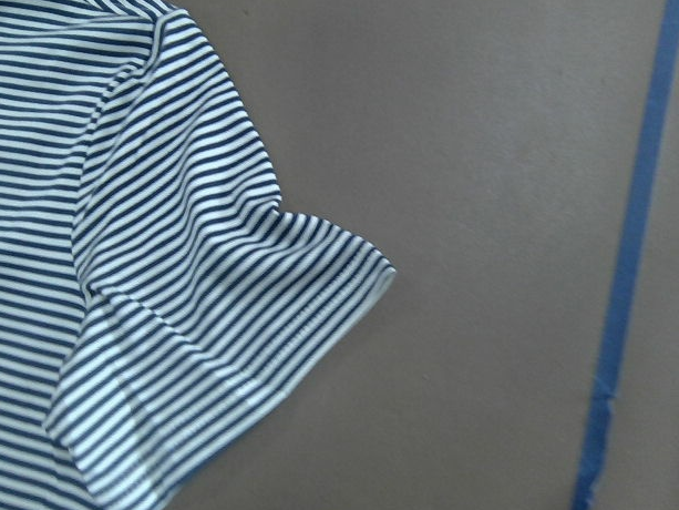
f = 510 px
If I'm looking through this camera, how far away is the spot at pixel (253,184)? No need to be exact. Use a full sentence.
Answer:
The distance from the camera to the spot at pixel (253,184) is 241mm.
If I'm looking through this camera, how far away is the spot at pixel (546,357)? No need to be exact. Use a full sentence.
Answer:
The distance from the camera to the spot at pixel (546,357) is 214mm.
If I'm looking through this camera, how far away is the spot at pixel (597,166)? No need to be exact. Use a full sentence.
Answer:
The distance from the camera to the spot at pixel (597,166) is 233mm.
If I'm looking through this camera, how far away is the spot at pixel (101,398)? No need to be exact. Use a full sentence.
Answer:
The distance from the camera to the spot at pixel (101,398) is 213mm.
